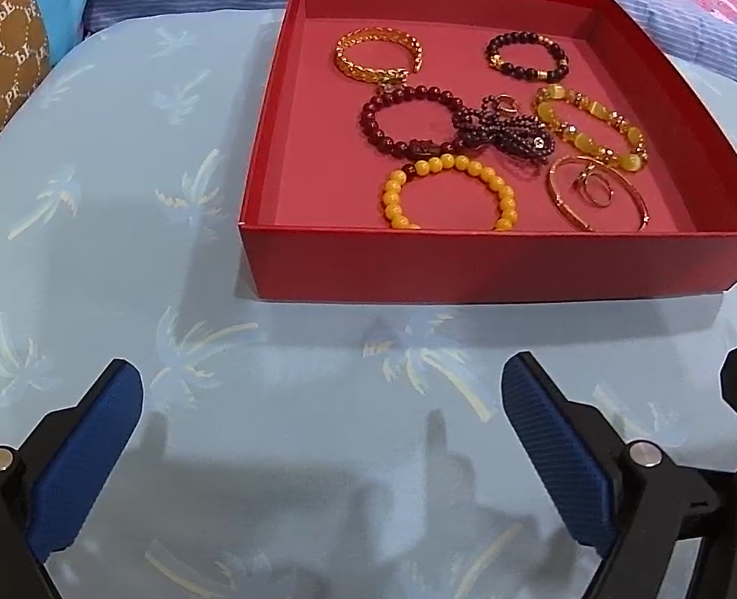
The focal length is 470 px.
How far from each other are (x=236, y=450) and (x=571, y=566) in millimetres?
129

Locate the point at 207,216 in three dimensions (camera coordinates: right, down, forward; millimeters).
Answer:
(-75, -38, 206)

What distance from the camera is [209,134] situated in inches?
9.17

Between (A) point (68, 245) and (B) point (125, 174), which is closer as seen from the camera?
(A) point (68, 245)

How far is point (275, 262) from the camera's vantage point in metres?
0.159

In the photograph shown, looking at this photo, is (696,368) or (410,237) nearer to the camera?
(410,237)

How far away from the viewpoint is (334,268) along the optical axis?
0.164 metres

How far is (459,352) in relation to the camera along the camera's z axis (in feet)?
0.591

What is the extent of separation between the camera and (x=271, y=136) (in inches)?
7.37

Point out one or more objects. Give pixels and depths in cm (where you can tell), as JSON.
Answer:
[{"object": "dark beaded strand", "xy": [509, 130]}, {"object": "red box", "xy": [500, 255], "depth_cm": 15.8}]

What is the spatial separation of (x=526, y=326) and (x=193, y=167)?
6.94 inches

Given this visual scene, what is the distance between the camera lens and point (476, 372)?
177 mm

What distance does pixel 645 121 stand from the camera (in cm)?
25.6

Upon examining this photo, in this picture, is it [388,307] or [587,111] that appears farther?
[587,111]

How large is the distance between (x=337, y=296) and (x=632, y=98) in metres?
0.253

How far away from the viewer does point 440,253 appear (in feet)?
0.510

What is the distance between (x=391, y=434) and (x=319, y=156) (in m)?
0.139

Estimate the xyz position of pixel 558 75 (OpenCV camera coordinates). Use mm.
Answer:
(133, -144, 272)
